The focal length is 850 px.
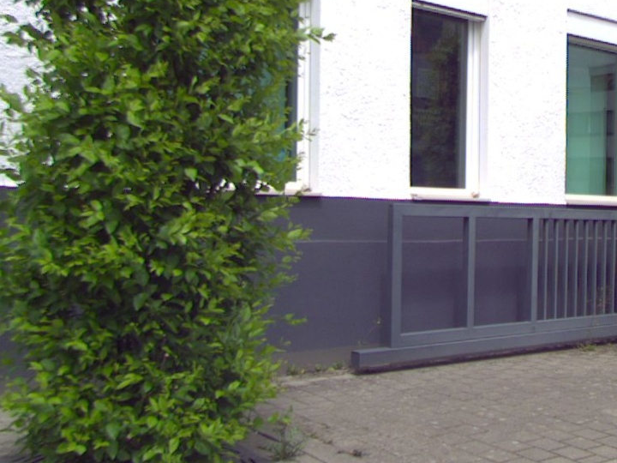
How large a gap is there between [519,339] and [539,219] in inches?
51.1

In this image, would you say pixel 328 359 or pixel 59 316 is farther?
pixel 328 359

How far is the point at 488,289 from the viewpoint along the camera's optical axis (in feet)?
26.4

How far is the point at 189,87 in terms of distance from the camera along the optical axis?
4.29 meters

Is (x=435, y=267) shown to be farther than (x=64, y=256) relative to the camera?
Yes

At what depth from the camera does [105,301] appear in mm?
4131

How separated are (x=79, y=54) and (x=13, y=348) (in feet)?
4.74

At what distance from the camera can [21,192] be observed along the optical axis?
4.18m

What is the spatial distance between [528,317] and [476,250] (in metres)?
0.80

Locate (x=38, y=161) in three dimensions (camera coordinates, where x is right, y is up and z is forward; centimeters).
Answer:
(-122, 31, 417)

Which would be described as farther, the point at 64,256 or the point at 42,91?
the point at 64,256

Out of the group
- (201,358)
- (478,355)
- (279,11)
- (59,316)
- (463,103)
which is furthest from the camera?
(463,103)

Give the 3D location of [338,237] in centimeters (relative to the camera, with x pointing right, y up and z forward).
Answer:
(27, -5, 712)

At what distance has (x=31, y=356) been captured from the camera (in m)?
4.26

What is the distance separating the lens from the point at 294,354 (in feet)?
22.7

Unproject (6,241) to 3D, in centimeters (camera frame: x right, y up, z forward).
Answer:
(-136, -4, 420)

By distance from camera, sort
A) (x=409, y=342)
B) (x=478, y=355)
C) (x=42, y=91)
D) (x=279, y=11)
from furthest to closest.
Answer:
(x=478, y=355) → (x=409, y=342) → (x=279, y=11) → (x=42, y=91)

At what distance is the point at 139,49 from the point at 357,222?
11.4 ft

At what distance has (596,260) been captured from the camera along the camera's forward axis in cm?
839

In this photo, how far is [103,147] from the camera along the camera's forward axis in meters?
3.88

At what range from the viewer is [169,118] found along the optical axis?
403cm

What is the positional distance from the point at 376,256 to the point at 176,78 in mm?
3522

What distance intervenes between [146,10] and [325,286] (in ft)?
11.4
